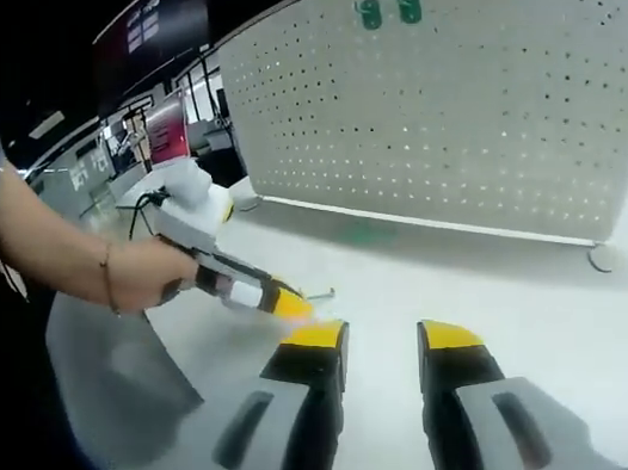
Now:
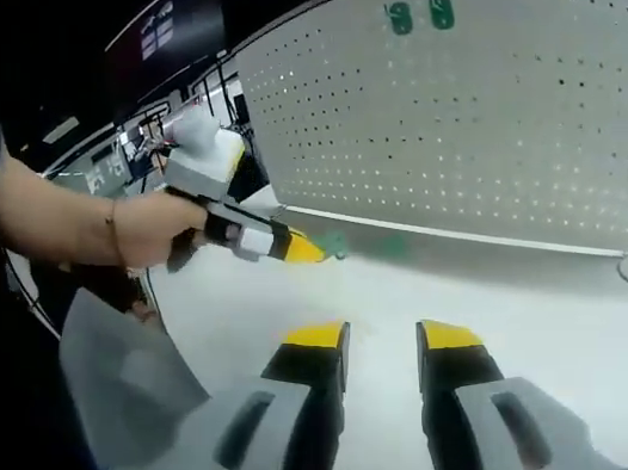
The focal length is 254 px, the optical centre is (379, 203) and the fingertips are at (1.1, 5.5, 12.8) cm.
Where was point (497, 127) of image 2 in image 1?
[467, 118]
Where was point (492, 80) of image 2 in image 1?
[460, 73]
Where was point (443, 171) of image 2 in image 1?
[417, 161]
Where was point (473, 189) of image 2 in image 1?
[447, 178]
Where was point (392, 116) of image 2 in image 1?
[364, 108]
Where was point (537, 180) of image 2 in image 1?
[508, 171]
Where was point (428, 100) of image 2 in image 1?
[396, 93]
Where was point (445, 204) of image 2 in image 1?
[418, 193]
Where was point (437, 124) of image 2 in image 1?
[408, 116]
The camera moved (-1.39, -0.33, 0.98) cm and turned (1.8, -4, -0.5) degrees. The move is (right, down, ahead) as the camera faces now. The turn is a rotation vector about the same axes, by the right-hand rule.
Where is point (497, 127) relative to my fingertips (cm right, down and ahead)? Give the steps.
Match in image 1: (467, 118)
Lens distortion: too large to triangulate
Depth by eye ≈ 26.6 cm
Right of the camera ≈ 13.8 cm
Down from the camera ≈ -9.1 cm
Offset = (right, down, depth) - fingertips = (13.8, -9.1, 26.6) - (1.1, 5.5, 12.8) = (12.7, -14.6, 13.8) cm
Would the fingertips close on that exact spot? no
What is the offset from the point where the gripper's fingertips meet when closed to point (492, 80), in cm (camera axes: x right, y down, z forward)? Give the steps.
Match in image 1: (460, 73)
Lens distortion: too large to triangulate
Depth by eye ≈ 24.1 cm
Right of the camera ≈ 12.7 cm
Down from the camera ≈ -14.0 cm
Offset = (right, down, depth) - fingertips = (12.7, -14.0, 24.1) - (1.1, 5.5, 12.8) = (11.6, -19.5, 11.3) cm
Would the fingertips close on that exact spot? no
